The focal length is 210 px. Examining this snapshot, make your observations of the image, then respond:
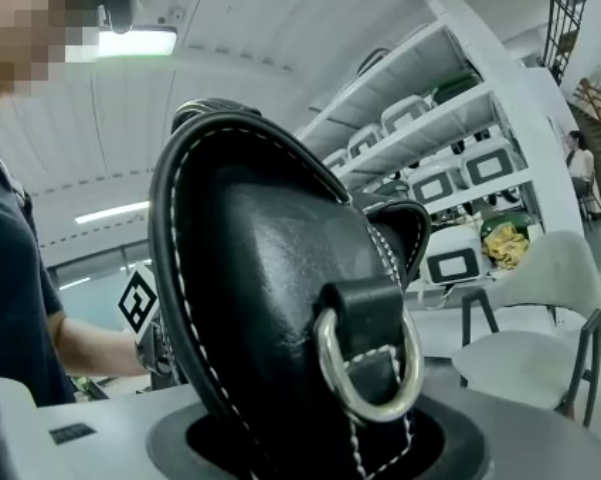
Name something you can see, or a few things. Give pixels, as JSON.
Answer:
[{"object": "bright metal D-ring", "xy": [370, 363]}]

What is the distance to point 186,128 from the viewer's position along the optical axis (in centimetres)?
7.2

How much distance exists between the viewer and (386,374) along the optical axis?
0.060 meters

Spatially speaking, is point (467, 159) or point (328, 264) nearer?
point (328, 264)

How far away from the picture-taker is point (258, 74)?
188.2 cm

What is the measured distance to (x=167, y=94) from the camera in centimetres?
174.7

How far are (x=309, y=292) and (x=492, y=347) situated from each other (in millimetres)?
943

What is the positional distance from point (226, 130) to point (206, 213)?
0.034 meters

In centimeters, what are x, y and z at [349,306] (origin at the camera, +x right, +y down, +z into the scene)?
(1.5, 2.0, 6.1)

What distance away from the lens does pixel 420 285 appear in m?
1.040

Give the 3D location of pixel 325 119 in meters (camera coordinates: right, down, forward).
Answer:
(0.163, -0.843, 1.410)

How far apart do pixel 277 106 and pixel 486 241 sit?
252.4 centimetres

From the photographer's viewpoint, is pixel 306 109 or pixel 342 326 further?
pixel 306 109

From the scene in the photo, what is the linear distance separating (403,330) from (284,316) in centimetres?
4.4

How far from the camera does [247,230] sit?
0.227 ft

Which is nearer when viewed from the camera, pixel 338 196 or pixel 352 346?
pixel 352 346

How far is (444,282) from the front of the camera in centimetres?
91.4

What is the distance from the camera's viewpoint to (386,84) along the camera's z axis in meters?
1.182
